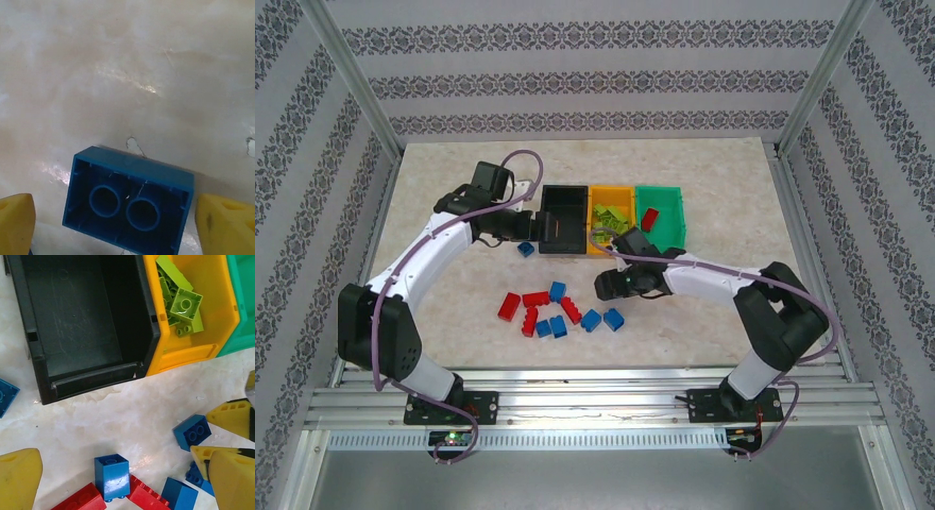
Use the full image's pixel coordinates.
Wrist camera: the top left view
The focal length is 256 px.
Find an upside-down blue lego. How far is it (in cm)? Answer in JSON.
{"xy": [130, 201], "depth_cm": 10.0}
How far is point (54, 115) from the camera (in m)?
0.131
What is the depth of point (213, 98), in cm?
10.7
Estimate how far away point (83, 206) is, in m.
0.114
